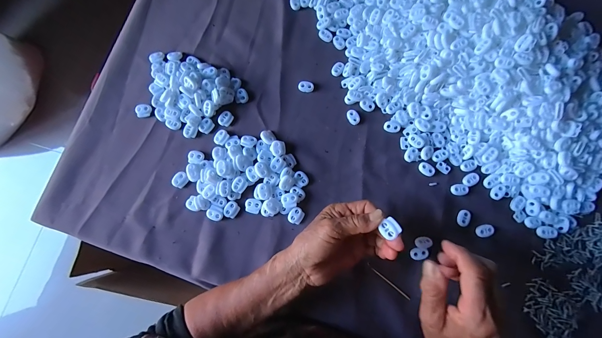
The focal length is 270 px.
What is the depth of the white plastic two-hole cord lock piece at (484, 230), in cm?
34.5
